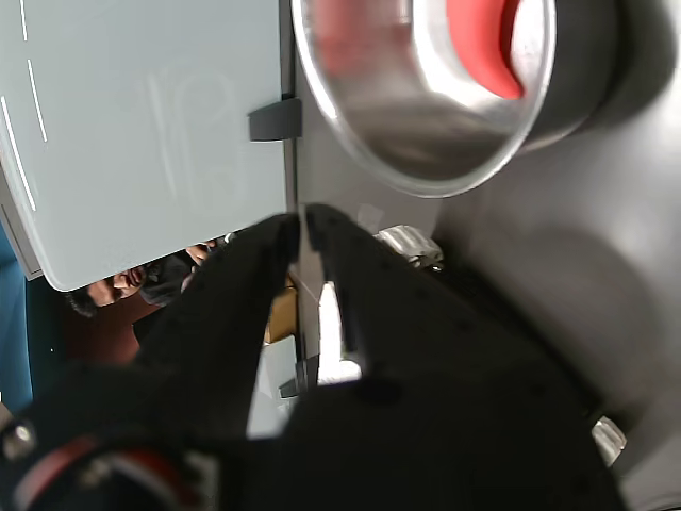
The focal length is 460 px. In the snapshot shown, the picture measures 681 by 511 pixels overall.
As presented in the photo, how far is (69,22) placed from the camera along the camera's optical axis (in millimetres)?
350

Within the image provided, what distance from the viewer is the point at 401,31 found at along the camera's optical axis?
0.309 meters

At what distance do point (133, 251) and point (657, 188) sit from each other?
564 mm

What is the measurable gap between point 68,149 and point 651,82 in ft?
1.749

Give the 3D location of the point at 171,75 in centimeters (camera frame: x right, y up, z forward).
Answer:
(-17.4, 20.2, 44.8)

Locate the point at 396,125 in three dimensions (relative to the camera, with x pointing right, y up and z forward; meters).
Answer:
(0.046, 0.092, 0.304)

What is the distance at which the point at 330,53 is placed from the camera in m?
0.304

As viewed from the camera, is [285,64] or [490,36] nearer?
[490,36]

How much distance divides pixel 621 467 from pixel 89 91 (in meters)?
0.617

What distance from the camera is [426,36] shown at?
30.5cm

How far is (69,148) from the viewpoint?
43.2 cm

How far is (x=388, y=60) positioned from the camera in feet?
1.033

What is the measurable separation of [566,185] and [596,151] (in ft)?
0.116

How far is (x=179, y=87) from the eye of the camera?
0.461 meters

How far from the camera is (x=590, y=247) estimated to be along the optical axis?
0.861 ft

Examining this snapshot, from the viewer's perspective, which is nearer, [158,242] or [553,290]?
[553,290]

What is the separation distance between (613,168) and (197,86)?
0.426 meters

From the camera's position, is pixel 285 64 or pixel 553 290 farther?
pixel 285 64

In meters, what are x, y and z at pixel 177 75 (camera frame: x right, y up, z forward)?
(-0.168, 0.203, 0.451)

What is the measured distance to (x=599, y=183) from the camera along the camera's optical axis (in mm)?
240

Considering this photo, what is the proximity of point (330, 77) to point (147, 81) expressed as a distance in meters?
0.247

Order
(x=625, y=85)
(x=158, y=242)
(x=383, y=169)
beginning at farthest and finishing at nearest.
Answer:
1. (x=158, y=242)
2. (x=383, y=169)
3. (x=625, y=85)

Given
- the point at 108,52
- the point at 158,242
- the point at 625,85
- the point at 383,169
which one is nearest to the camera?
the point at 625,85
